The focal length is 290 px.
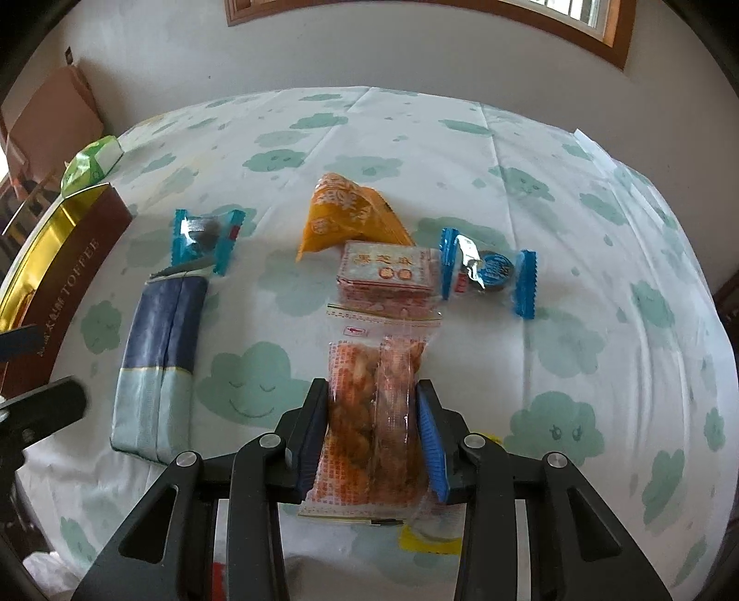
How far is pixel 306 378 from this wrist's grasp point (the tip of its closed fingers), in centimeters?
3.3

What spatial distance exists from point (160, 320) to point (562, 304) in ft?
0.807

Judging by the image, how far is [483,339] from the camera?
0.144m

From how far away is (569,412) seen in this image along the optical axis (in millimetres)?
121

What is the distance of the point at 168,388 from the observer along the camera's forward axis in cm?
11.2

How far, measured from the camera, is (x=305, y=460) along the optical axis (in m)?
0.075

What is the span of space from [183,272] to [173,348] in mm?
54

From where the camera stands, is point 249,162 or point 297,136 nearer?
point 249,162

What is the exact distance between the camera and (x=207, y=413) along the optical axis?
12.3cm

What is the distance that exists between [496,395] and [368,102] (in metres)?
0.395

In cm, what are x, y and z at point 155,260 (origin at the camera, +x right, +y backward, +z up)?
(-17.1, -17.7, 4.2)

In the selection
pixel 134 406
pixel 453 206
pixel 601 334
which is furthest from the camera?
pixel 453 206

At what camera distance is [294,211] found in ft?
0.639

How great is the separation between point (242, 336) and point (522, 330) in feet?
0.515

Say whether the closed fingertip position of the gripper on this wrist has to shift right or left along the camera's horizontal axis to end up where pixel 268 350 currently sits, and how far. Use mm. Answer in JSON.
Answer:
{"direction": "left", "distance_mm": 55}

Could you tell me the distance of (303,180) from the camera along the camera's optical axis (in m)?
0.216

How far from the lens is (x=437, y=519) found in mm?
92

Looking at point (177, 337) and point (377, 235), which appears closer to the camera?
point (177, 337)

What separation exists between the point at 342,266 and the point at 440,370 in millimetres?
70

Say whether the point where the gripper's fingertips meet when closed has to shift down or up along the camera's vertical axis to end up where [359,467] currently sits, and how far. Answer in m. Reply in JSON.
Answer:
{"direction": "down", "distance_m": 0.023}

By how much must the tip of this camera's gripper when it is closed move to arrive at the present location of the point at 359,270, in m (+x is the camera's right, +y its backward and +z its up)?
(-0.007, -0.007, 0.057)

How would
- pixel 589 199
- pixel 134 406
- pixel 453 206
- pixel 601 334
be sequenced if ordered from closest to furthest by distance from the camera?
pixel 134 406 → pixel 601 334 → pixel 453 206 → pixel 589 199

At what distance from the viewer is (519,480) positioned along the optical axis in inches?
2.51

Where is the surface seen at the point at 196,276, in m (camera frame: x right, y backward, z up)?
(-0.105, -0.148, 0.022)

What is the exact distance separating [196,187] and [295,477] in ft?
0.913

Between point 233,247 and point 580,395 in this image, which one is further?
point 233,247

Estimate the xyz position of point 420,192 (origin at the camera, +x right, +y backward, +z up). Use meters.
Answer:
(0.039, -0.206, 0.095)
